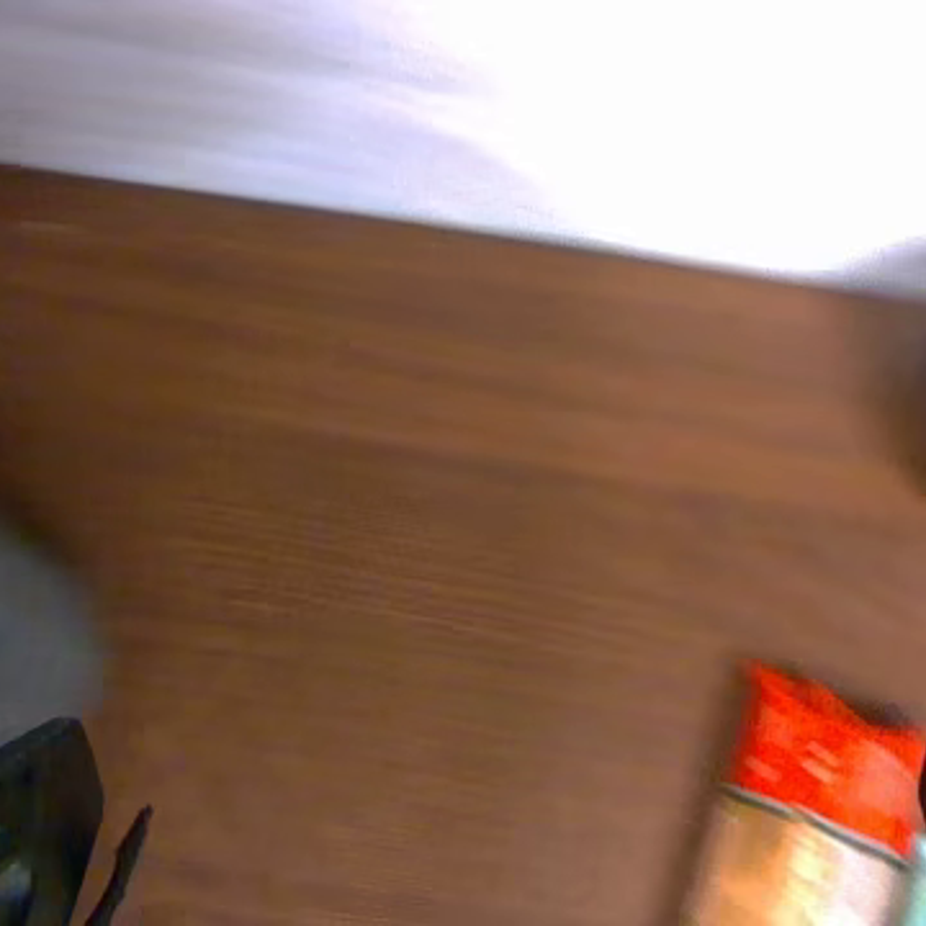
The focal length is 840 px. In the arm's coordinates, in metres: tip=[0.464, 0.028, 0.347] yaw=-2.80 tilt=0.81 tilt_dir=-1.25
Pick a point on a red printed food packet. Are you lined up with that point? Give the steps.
Red printed food packet: at (814, 824)
Going straight down, the gripper lands at: (491, 766)
Error right in the image ≈ 0.154 m
Error up in the image ≈ -0.025 m
Image right, in the arm's axes = (cos(yaw), sin(yaw)) = (cos(-2.80), sin(-2.80)) = (-0.942, -0.335)
Image up, in the arm's axes = (-sin(yaw), cos(yaw)) = (0.335, -0.942)
Move = error right × image right + error up × image up = 0.154 × (-0.942, -0.335) + (-0.025) × (0.335, -0.942) = (-0.153, -0.028) m
New position = tip + move = (0.464, 0.028) + (-0.153, -0.028) = (0.311, 0.000) m
Distance to move = √((-0.153)² + (-0.028)²) = 0.156 m
Lined up (within 0.02 m)? 0.156 ≥ 0.02, so no
